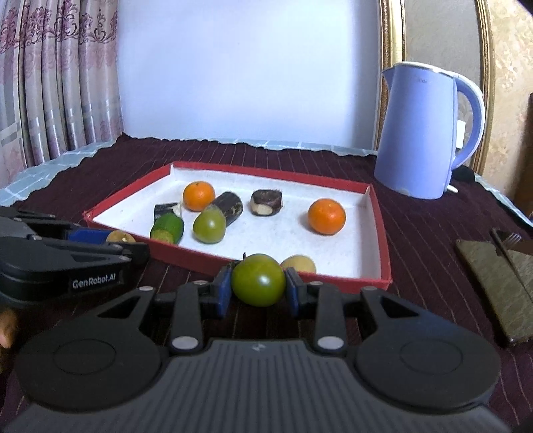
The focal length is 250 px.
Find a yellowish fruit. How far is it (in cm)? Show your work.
Location: (302, 263)
Endpoints: (282, 261), (315, 265)
Size in the image = √((315 - 282)² + (265 - 261)²) = 33 px
True size ≈ 2.7 cm
Depth = focal length × true size / size in the image = 250 × 2.7 / 33 = 20.5 cm
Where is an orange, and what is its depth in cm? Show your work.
Location: (326, 215)
Endpoints: (326, 198), (326, 234)
Size in the image = 234 - 198 = 36 px
True size ≈ 4.0 cm
Depth = focal length × true size / size in the image = 250 × 4.0 / 36 = 27.8 cm
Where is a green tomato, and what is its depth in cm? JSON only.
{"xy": [258, 278], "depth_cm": 12.7}
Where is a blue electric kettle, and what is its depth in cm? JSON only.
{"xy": [417, 160], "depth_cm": 35.3}
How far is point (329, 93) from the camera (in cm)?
77.6
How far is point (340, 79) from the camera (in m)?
0.74
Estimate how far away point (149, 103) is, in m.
1.03
